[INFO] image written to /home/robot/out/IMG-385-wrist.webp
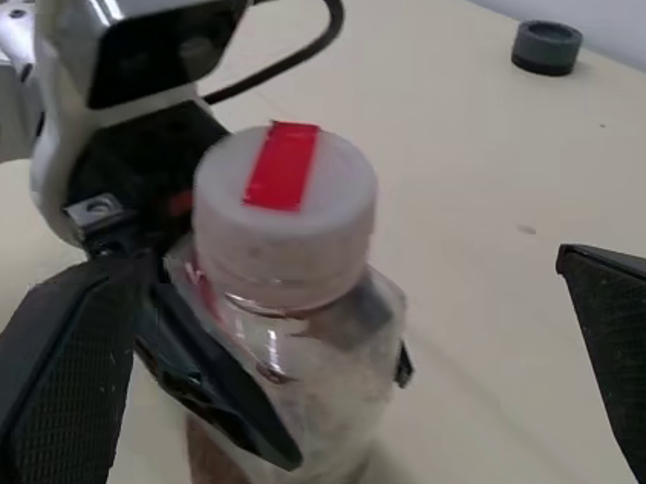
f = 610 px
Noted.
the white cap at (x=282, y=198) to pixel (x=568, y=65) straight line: 0.571 m
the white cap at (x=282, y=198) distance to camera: 0.126 m
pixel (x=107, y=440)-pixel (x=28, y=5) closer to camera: pixel (x=107, y=440)
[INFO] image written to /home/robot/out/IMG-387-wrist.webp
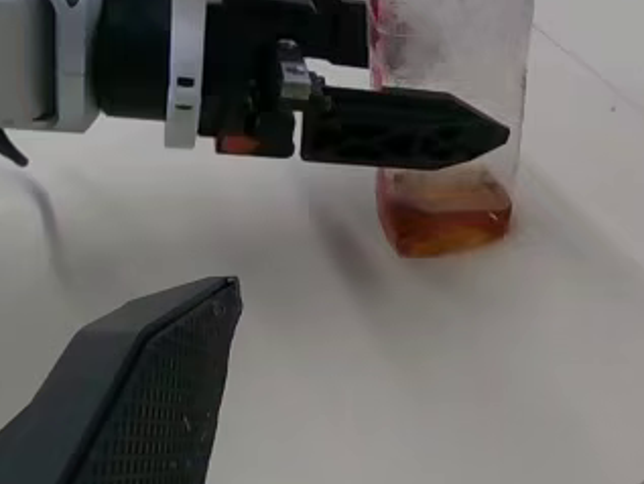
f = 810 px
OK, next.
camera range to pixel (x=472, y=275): 0.327 m
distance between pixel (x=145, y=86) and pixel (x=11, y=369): 0.113 m
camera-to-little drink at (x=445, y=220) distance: 0.328 m
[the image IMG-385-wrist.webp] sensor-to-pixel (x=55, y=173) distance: 0.189 m
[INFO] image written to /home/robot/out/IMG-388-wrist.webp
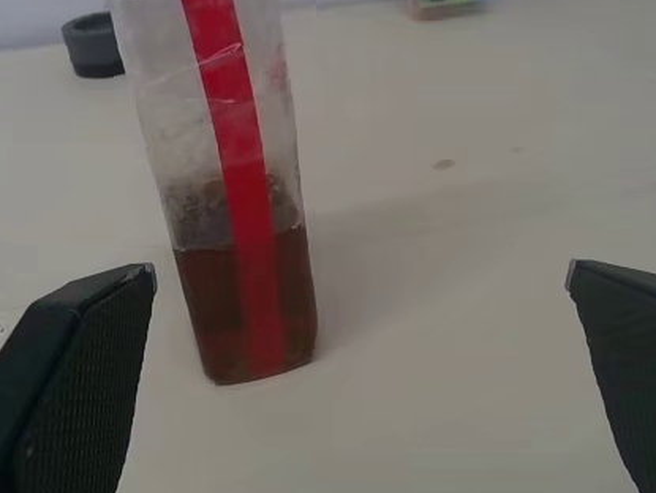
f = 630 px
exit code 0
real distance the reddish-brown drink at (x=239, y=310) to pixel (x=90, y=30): 0.371 m
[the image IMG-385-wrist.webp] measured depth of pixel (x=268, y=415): 0.141 m
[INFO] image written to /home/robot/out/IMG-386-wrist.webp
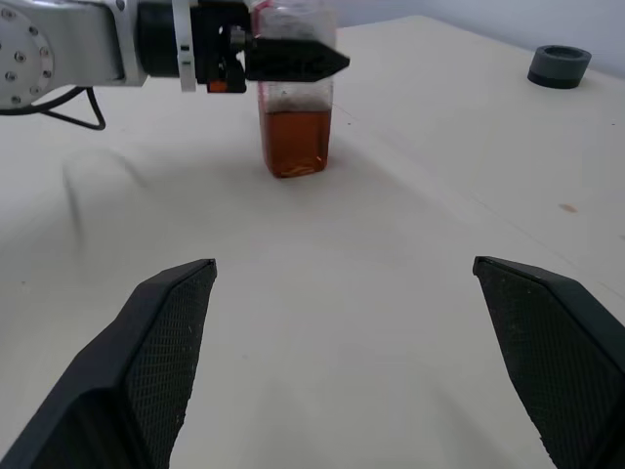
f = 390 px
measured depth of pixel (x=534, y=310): 0.077 m
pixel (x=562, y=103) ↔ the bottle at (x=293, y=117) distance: 0.366 m
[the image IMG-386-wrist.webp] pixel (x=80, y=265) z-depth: 0.265 m
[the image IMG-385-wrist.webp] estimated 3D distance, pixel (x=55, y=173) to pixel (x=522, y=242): 0.298 m
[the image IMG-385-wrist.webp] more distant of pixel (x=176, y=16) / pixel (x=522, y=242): pixel (x=522, y=242)
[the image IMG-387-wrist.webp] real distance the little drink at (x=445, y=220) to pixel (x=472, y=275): 0.025 m
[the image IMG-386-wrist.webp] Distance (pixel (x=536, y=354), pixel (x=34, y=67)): 0.297 m
